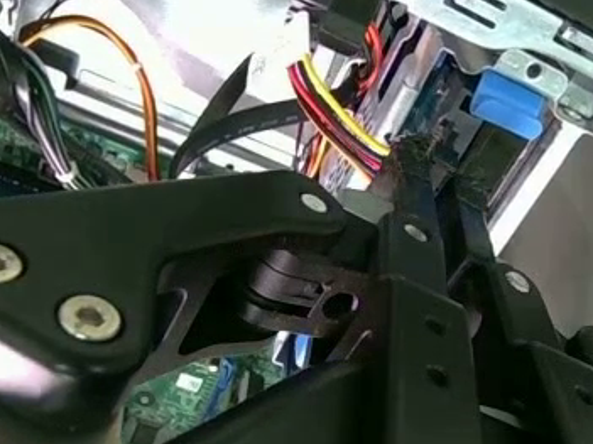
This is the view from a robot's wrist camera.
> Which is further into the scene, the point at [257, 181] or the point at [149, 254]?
The point at [257, 181].
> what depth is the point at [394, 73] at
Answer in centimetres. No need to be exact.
~20 centimetres.
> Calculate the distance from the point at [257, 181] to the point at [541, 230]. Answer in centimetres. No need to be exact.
~20 centimetres.
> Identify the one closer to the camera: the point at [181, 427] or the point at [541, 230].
The point at [541, 230].
